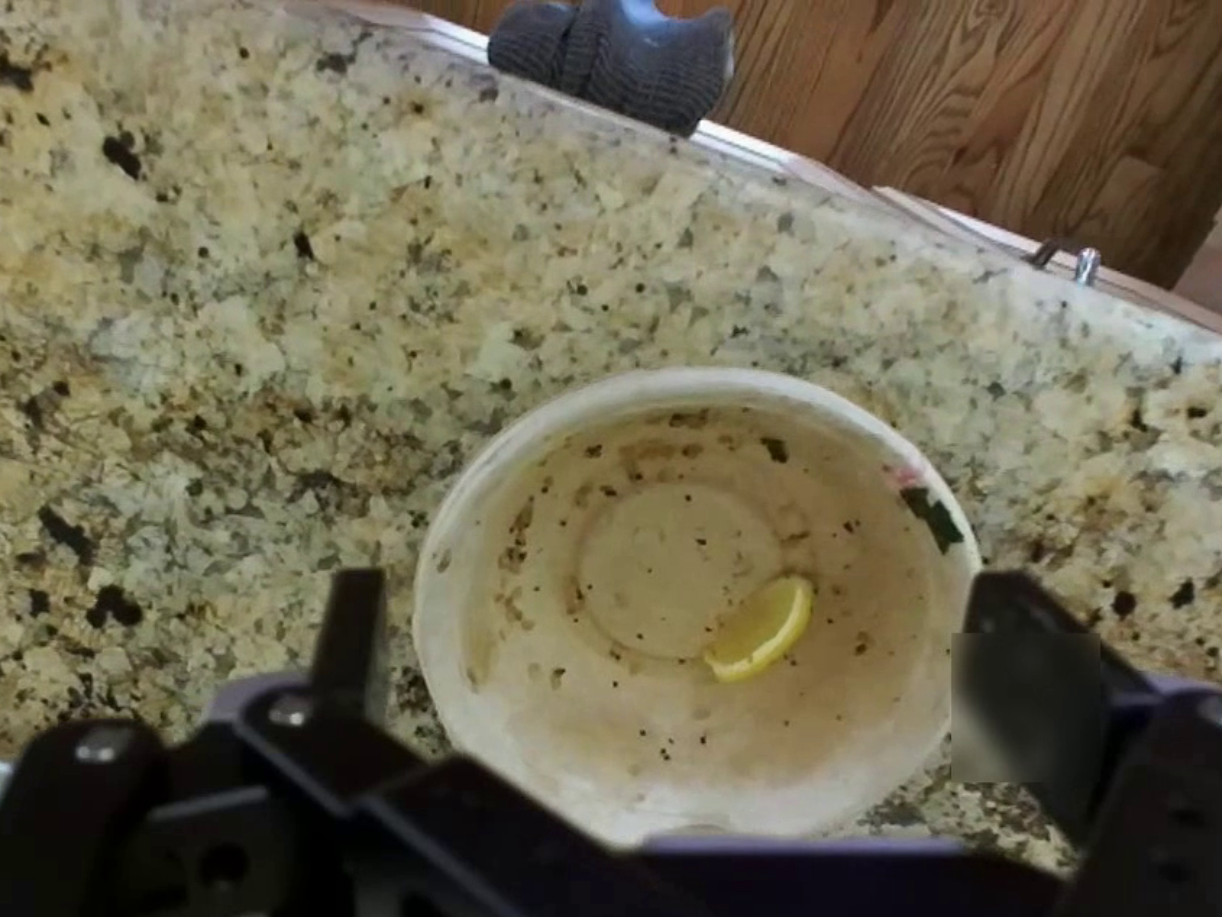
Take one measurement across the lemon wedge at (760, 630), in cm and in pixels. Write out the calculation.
Physical span ≈ 5.5 cm
Opposite edges: (713, 672), (813, 585)
Span in pixels = √((813 - 713)² + (672 - 585)²) = 133 px
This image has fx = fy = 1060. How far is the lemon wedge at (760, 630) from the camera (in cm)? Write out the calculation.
Depth = focal length · physical span / span in pixels = 1060 · 5.5 / 133 = 43.8 cm
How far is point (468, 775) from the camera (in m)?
0.096
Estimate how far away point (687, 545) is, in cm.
43.7
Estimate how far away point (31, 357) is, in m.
0.454
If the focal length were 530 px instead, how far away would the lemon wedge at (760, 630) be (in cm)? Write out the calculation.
Depth = focal length · physical span / span in pixels = 530 · 5.5 / 133 = 21.9 cm
